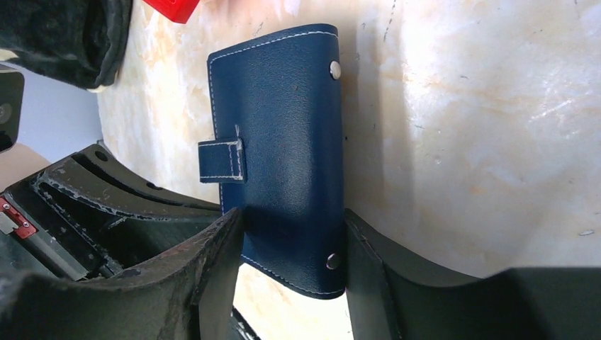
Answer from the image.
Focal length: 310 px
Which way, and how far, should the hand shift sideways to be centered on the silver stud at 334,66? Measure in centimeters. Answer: right 1.7
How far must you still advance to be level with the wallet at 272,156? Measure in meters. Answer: 0.007
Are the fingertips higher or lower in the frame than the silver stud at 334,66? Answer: lower
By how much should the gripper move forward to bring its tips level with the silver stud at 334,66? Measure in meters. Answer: 0.023
